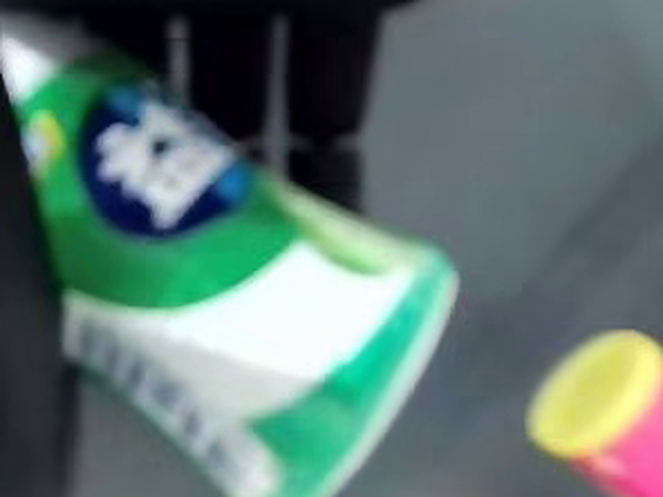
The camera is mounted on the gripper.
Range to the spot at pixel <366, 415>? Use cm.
That's 9.3 cm.

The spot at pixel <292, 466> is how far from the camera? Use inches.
Approximately 3.7 in.

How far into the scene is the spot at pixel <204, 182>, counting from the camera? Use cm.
I'd estimate 9.3 cm.

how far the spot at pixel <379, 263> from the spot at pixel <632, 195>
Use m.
Straight line: 0.441 m.

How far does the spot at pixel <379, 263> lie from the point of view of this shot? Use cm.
9.9 cm.

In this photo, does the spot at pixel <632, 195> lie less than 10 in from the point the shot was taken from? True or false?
False

